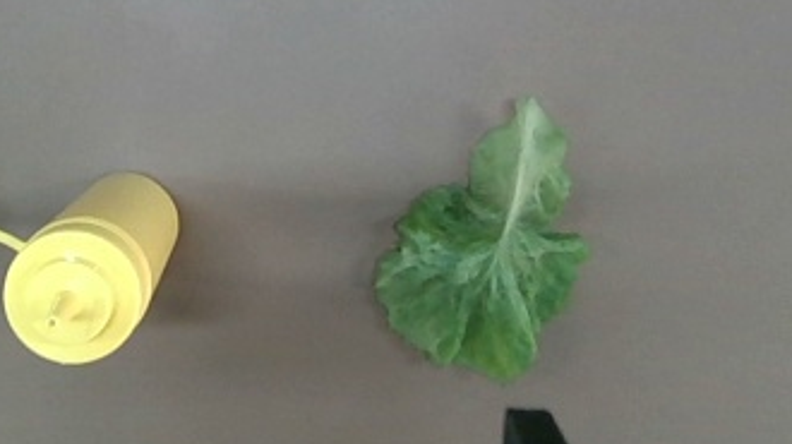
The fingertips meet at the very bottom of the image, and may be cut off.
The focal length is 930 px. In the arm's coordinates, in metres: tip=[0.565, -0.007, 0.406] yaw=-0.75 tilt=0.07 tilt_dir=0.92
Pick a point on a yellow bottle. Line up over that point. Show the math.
Yellow bottle: at (85, 279)
Spot straight below the gripper: (282, 162)
Gap right in the picture ≈ -0.084 m
Gap up in the picture ≈ -0.032 m
Picture right, in the arm's axes = (cos(yaw), sin(yaw)) = (cos(-0.75), sin(-0.75)) = (0.732, -0.682)
Picture up, in the arm's axes = (-sin(yaw), cos(yaw)) = (0.682, 0.732)
Move = gap right · picture right + gap up · picture up = -0.084 · (0.732, -0.682) + (-0.032) · (0.682, 0.732) = (-0.083, 0.034) m
Goal = tip + move = (0.565, -0.007) + (-0.083, 0.034) = (0.482, 0.027) m
Distance to move = √((-0.083)² + 0.034²) = 0.090 m
Lined up before moving (within 0.02 m)? 0.090 ≥ 0.02, so no
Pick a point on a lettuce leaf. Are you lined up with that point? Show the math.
Lettuce leaf: at (474, 279)
Spot straight below the gripper: (282, 162)
Gap right in the picture ≈ 0.114 m
Gap up in the picture ≈ -0.071 m
Picture right, in the arm's axes = (cos(yaw), sin(yaw)) = (cos(-0.75), sin(-0.75)) = (0.732, -0.682)
Picture up, in the arm's axes = (-sin(yaw), cos(yaw)) = (0.682, 0.732)
Move = gap right · picture right + gap up · picture up = 0.114 · (0.732, -0.682) + (-0.071) · (0.682, 0.732) = (0.035, -0.130) m
Goal = tip + move = (0.565, -0.007) + (0.035, -0.130) = (0.600, -0.137) m
Distance to move = √(0.035² + (-0.130)²) = 0.135 m
Lined up (within 0.02 m)? 0.135 ≥ 0.02, so no
